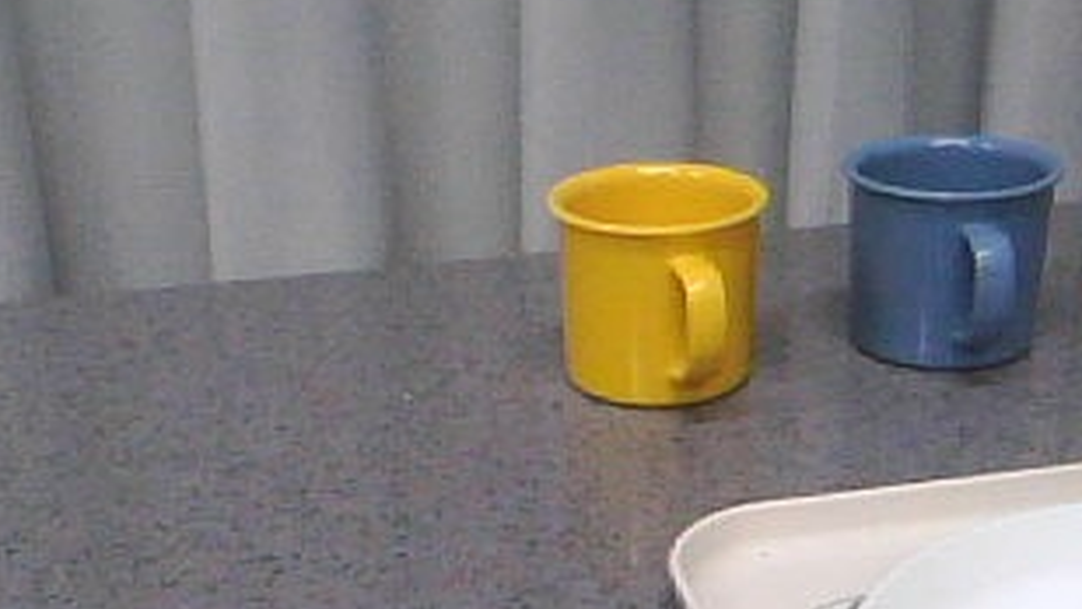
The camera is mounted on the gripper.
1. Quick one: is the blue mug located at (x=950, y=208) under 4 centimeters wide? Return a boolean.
false
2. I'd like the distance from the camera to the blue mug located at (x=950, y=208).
58 centimeters
